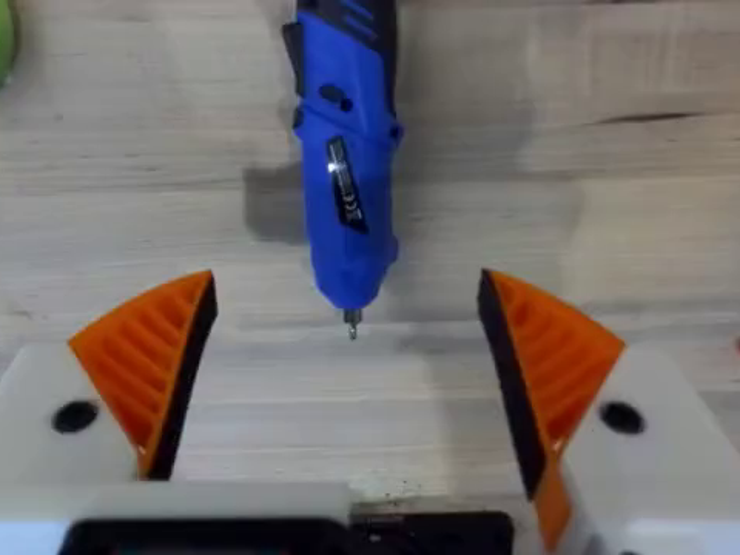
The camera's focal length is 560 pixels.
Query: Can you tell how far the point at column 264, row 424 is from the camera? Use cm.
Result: 38.2 centimetres.
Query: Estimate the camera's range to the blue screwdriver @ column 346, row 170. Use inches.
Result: 10.9 inches.
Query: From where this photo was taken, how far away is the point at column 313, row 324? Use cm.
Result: 35.6 centimetres.
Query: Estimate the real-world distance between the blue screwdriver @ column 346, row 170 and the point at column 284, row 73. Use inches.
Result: 2.7 inches.
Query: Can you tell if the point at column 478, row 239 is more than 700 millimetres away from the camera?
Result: Nope.
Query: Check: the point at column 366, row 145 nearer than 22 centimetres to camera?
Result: Nope.
